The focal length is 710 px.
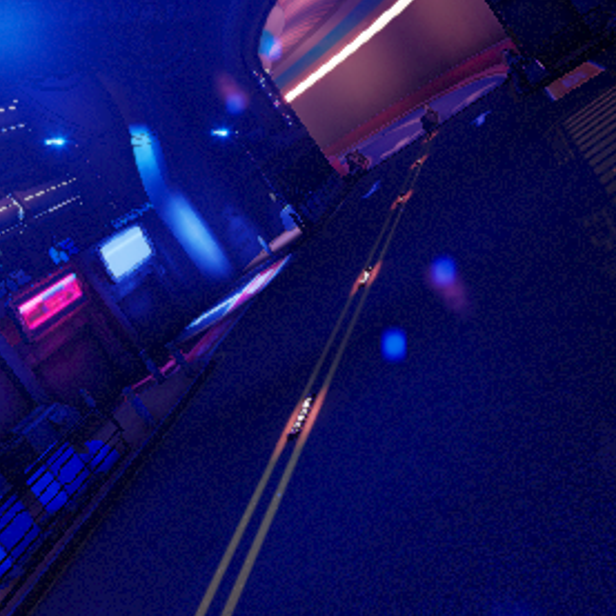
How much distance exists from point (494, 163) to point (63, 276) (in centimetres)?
1521

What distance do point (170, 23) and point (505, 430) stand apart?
2808 centimetres

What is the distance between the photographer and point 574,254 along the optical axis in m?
10.3

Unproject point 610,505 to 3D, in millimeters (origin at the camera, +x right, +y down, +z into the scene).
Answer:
(2315, 1449, 5755)

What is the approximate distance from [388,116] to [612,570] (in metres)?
65.2

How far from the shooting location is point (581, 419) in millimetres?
6904

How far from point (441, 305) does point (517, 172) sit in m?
6.39

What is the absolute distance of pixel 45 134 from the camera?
36871 mm

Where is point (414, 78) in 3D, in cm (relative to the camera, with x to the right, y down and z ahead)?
(966, -2077, 6127)

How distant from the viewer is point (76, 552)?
13332mm

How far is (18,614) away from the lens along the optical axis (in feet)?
39.9

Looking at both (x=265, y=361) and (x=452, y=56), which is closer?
(x=265, y=361)

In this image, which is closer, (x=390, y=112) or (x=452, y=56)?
(x=452, y=56)

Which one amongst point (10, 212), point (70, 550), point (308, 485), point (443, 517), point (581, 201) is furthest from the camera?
point (10, 212)

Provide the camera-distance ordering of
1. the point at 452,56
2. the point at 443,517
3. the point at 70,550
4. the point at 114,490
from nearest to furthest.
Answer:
the point at 443,517 < the point at 70,550 < the point at 114,490 < the point at 452,56

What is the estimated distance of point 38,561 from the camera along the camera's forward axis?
1341 centimetres

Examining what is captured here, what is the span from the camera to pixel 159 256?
31429 millimetres

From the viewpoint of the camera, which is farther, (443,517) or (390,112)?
(390,112)

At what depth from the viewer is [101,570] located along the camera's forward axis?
1179 centimetres

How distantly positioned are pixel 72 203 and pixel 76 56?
14.3m

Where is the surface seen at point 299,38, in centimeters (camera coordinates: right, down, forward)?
(-85, -2576, 6438)

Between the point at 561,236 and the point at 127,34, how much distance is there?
22.0 m

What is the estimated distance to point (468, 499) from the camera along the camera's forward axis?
23.1 feet
